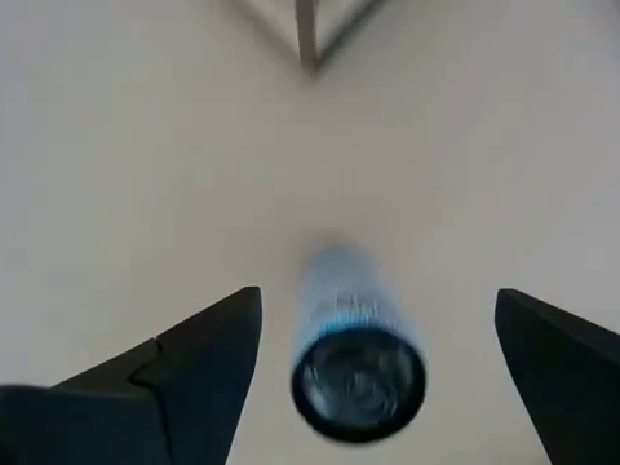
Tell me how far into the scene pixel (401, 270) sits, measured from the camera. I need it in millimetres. about 291 millimetres
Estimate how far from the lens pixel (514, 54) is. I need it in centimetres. about 26.3 centimetres
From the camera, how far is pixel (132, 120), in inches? about 11.4 inches
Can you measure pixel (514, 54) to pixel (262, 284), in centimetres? about 23.0 centimetres
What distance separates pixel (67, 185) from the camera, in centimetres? about 30.0 centimetres
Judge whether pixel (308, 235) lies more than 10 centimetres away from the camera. yes
